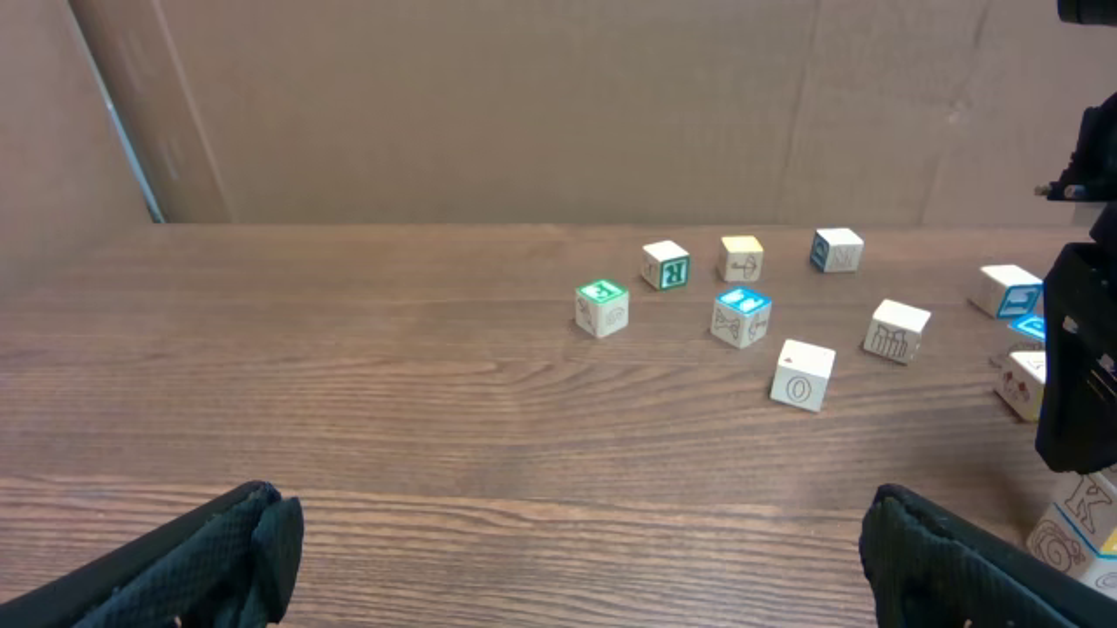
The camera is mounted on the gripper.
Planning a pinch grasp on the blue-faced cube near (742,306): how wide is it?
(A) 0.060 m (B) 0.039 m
(B) 0.039 m
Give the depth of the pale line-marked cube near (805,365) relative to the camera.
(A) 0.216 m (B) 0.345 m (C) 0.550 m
(B) 0.345 m
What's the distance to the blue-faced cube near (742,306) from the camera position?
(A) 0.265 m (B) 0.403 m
(B) 0.403 m
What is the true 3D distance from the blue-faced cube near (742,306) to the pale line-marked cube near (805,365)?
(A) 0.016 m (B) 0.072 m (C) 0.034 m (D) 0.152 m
(B) 0.072 m
